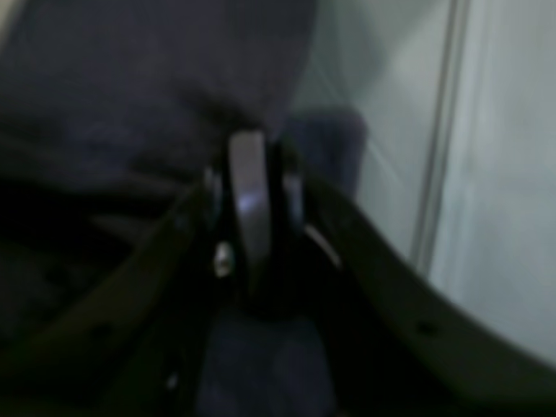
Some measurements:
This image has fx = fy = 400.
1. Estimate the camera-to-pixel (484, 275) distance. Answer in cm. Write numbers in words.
Eighteen centimetres.
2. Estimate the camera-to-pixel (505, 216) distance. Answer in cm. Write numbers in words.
Eighteen centimetres.
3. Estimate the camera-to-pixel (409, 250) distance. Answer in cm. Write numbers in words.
Nineteen centimetres.
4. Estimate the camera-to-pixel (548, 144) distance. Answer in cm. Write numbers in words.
Eighteen centimetres.
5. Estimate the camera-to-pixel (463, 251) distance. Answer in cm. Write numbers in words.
Nineteen centimetres.
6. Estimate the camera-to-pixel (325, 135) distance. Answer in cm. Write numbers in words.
Nineteen centimetres.
